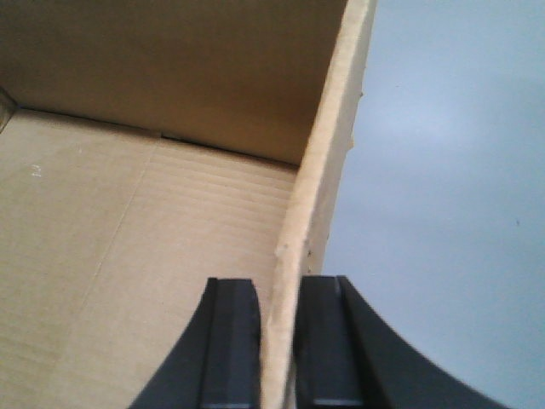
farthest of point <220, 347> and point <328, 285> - point <328, 285>
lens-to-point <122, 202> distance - 330 millimeters
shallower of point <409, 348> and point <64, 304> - point <409, 348>
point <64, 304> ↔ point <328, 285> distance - 255 millimeters
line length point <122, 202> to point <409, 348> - 291 millimeters
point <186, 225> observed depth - 314 millimeters
